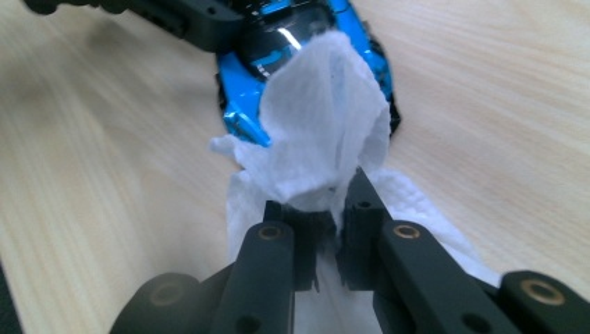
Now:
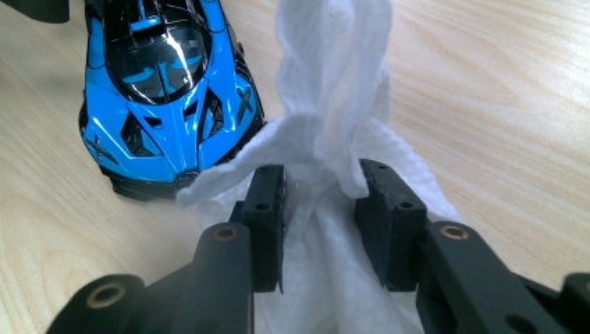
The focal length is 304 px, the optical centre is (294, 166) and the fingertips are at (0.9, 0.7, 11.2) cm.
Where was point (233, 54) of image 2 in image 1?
[361, 31]
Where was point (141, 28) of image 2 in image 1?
[270, 11]
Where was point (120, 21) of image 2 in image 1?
[246, 8]
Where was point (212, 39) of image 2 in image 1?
[335, 19]
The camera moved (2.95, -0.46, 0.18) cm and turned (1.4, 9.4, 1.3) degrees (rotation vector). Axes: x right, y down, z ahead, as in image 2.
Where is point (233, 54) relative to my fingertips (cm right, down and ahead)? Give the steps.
Same point in image 1: (361, 31)
Lens distortion: small
Without the rotation = (361, 31) rotated by (-1.4, -9.4, -1.3) degrees = (307, 42)
Shift in x = 307 − 233 = 74 px
Pixels from centre = 307 − 294 = 13 px
Depth = (focal length × move right − pixels from centre × move ahead) / shift = (304 × 2.95 − 13 × 0.18) / 74 = (896.8 − 2.34) / 74 = 894.46 / 74 = 12.1 cm
Right of the camera = (x − centre x) × depth / focal length = (233 − 294) × 12.1 / 304 = -2.4 cm
Down from the camera = (y − centre y) × depth / focal length = (54 − 166) × 12.1 / 304 = -4.5 cm
From the fingertips = (right, down, depth) − fingertips = (-2.4, -4.5, 12.1) − (0.9, 0.7, 11.2) = (-3.3, -5.2, 0.9) cm
Would closing now pinch that exact spot? no
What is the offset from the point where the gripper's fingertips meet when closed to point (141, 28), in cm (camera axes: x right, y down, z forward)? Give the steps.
Same point in image 1: (270, 11)
Lens distortion: small
Without the rotation = (270, 11) rotated by (-1.4, -9.4, -1.3) degrees = (216, 17)
Shift in x = 216 − 141 = 75 px
Pixels from centre = 216 − 294 = -78 px
Depth = (focal length × move right − pixels from centre × move ahead) / shift = (304 × 2.95 − (-78) × 0.18) / 75 = (896.8 − (-14.04)) / 75 = 910.84 / 75 = 12.1 cm
Right of the camera ≈ -6.2 cm
Down from the camera ≈ -5.6 cm
From the fingertips = (right, down, depth) − fingertips = (-6.2, -5.6, 12.1) − (0.9, 0.7, 11.2) = (-7.1, -6.3, 0.9) cm
Would closing now pinch that exact spot? no
